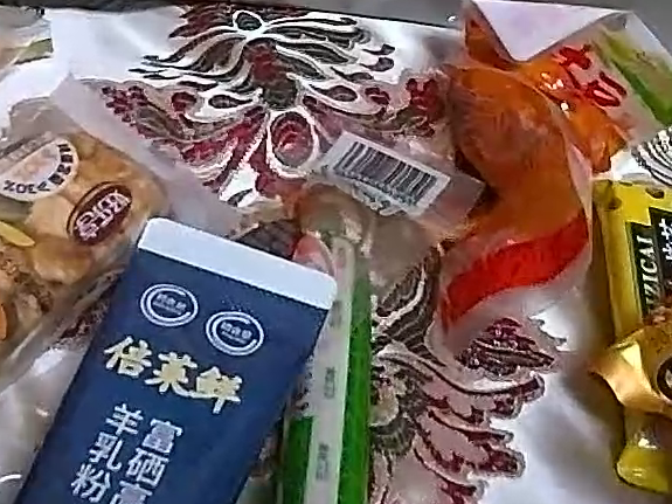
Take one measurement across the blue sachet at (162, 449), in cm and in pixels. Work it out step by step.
Physical size ≈ 3.9 cm
Opposite edges: (61, 401), (245, 488)
Size in the image = sqrt((245 - 61)^2 + (488 - 401)^2) = 204 px
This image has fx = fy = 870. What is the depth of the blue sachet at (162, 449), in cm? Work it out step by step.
Distance = focal length * physical size / size in the image = 870 * 3.9 / 204 = 16.6 cm
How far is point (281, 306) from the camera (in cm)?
18.4
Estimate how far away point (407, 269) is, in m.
0.224
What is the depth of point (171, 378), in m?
0.166
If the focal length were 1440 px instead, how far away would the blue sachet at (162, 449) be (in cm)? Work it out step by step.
Distance = focal length * physical size / size in the image = 1440 * 3.9 / 204 = 27.5 cm
